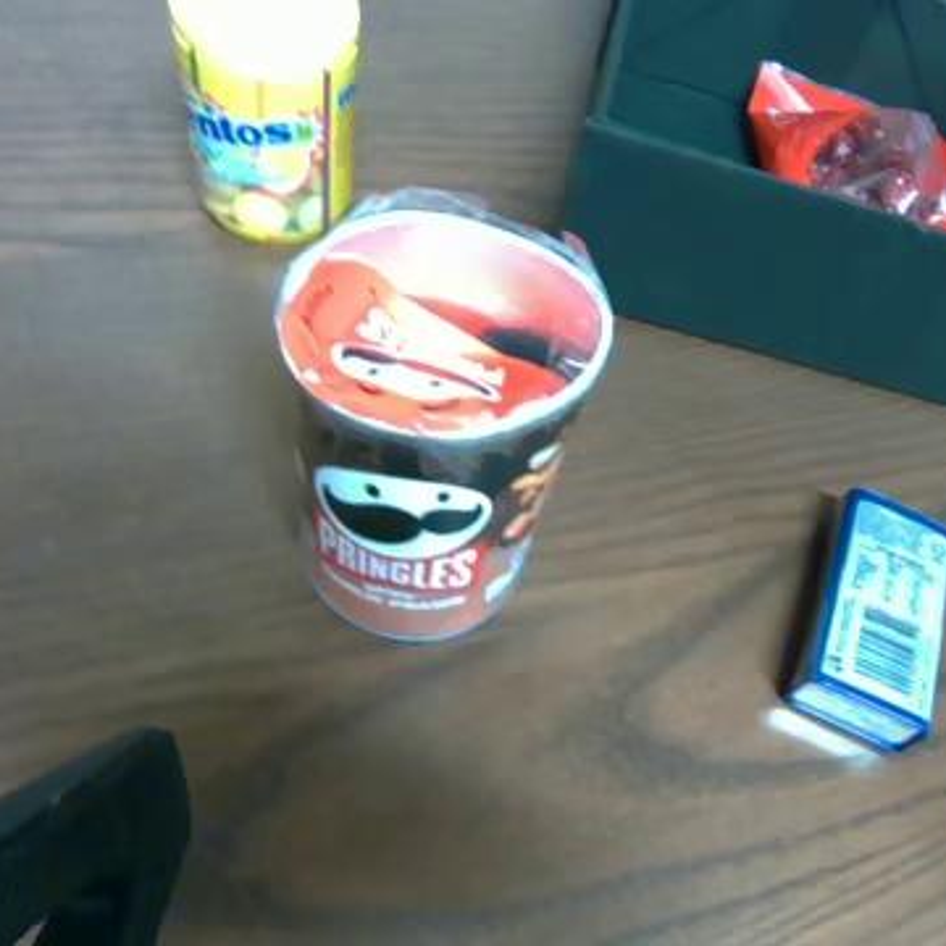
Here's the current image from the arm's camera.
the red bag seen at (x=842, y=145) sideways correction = Right: 0.117 m.
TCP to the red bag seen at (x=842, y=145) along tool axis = 0.324 m.
